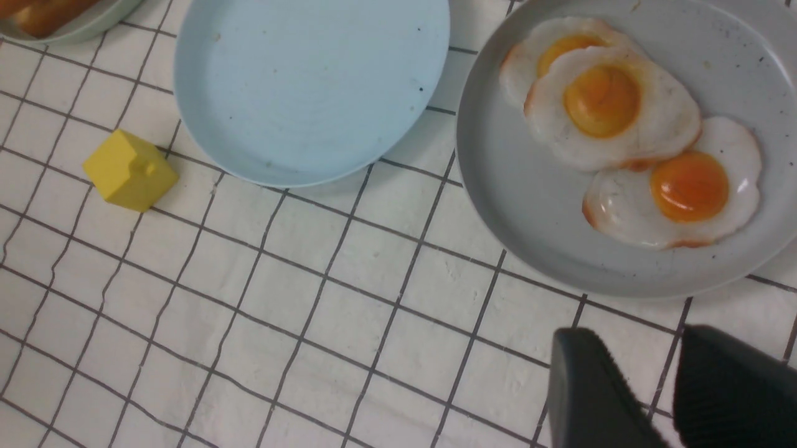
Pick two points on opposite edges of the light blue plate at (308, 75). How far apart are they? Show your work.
Physical span ≈ 17.4 cm
Edges: (175, 93), (431, 93)
Span in the image = 431 − 175 = 256 px
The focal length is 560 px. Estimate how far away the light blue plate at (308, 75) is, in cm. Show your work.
Depth = focal length × physical span ÷ span in the image = 560 × 17.4 ÷ 256 = 38.1 cm
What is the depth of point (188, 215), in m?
0.378
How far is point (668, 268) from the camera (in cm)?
29.2
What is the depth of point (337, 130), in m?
0.359
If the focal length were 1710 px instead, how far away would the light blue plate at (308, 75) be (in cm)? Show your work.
Depth = focal length × physical span ÷ span in the image = 1710 × 17.4 ÷ 256 = 116.2 cm
